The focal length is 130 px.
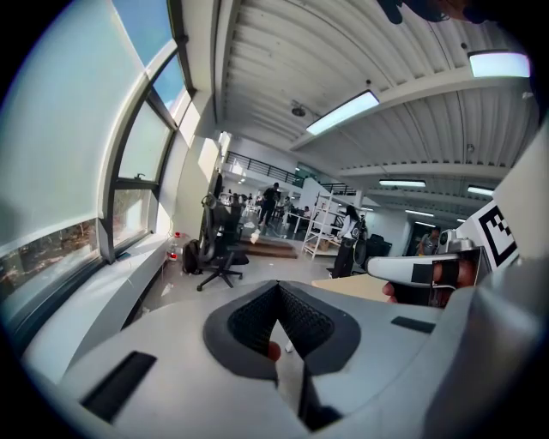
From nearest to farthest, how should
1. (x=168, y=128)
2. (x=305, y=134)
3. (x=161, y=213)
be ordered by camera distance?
(x=168, y=128)
(x=161, y=213)
(x=305, y=134)

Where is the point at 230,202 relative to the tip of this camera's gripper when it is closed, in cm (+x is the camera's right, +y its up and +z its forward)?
(-65.0, 26.5, 167.3)

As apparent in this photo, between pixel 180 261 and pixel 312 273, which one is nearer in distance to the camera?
pixel 180 261

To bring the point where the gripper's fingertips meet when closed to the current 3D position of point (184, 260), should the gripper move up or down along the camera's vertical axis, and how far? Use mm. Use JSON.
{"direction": "down", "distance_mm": 493}

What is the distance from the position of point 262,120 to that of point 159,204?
240.2cm

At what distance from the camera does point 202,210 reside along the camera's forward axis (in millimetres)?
1620

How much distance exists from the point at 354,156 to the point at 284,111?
77.65 inches

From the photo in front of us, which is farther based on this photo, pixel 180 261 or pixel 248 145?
pixel 248 145

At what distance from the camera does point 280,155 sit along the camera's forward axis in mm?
4739

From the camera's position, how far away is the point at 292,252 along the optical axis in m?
3.229

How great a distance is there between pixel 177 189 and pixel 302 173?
13.815ft

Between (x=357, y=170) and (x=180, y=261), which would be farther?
(x=357, y=170)

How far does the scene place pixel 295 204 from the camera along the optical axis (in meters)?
4.901

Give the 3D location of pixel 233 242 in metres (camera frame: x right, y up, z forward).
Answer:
(-0.619, -0.367, 1.858)

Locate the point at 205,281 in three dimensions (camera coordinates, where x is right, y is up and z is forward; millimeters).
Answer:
(-821, -754, 1326)

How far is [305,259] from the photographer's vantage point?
126.39 inches

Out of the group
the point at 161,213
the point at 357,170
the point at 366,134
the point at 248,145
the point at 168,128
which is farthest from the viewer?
the point at 248,145

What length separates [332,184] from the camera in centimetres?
479.9

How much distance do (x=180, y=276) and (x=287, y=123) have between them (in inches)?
121.92

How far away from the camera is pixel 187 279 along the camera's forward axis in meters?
1.341

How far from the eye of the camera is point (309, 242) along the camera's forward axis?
4.048 metres

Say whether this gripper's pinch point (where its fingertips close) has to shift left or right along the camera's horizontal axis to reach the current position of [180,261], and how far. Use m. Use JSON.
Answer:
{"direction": "left", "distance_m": 1.309}

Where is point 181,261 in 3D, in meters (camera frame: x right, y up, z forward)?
(-1.299, -0.615, 1.516)

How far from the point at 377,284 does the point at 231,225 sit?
1.910 m

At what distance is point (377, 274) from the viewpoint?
12.2 cm

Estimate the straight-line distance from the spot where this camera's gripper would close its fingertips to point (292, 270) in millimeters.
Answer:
2580

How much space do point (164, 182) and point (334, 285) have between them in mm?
2183
